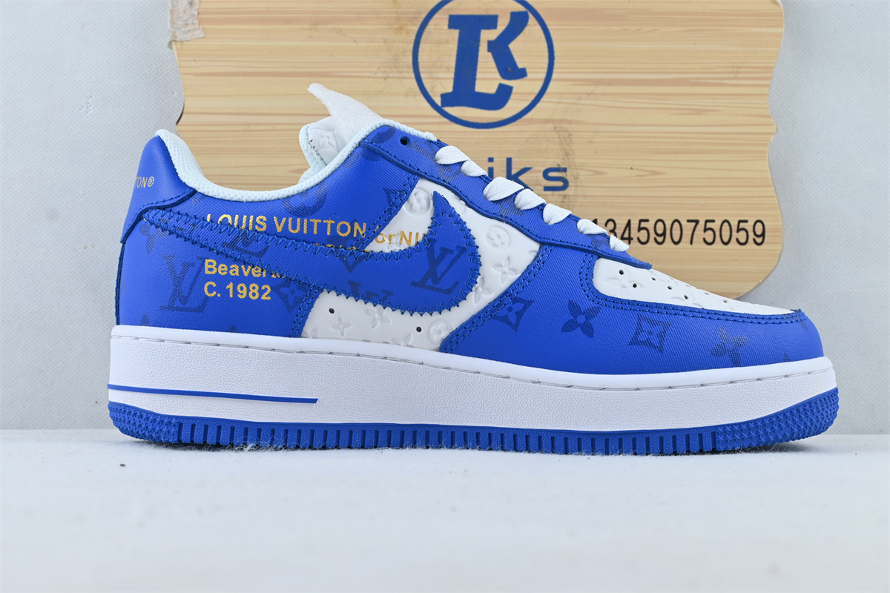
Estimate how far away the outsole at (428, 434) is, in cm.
52.1
